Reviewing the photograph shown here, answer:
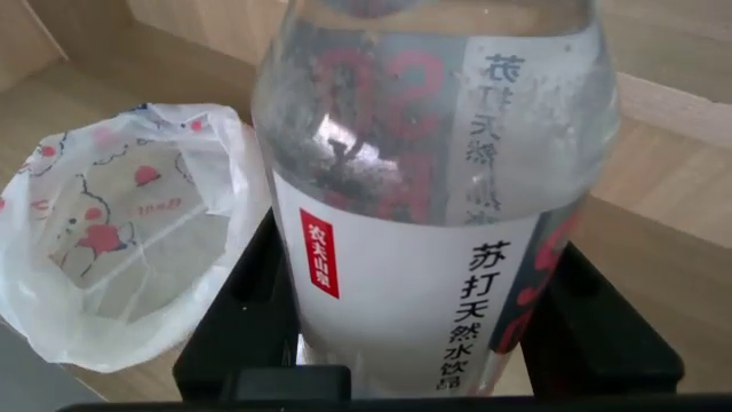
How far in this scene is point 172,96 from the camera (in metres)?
0.571

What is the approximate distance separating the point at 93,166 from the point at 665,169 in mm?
671

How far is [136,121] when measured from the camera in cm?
45.5

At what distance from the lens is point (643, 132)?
403mm

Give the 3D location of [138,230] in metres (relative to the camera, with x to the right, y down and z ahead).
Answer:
(-0.276, 0.029, 0.455)

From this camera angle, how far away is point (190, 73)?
0.617 m

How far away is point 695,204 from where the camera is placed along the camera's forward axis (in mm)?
439

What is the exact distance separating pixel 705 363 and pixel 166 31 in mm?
930

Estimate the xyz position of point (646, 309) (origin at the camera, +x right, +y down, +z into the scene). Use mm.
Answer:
(319, 115, 414)

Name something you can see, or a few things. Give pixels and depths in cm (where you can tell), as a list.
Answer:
- bag (114,252): 43.8 cm
- bottle (429,196)

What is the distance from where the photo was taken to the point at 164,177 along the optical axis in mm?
499

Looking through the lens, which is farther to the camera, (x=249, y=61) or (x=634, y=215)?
(x=249, y=61)

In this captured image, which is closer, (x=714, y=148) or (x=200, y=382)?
(x=200, y=382)

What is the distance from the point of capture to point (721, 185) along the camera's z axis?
409 millimetres

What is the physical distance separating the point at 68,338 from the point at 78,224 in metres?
0.174

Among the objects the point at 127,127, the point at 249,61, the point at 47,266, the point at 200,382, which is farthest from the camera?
the point at 249,61

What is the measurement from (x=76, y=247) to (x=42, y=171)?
9.7 cm

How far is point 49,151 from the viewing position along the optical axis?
399 millimetres
